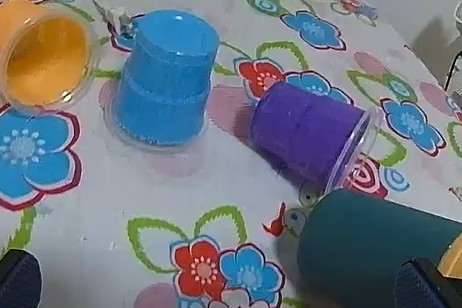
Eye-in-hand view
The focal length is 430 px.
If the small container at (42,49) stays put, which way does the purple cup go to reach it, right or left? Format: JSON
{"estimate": "left"}
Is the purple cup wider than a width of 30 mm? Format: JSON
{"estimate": true}
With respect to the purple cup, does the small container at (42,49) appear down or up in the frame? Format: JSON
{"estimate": "up"}
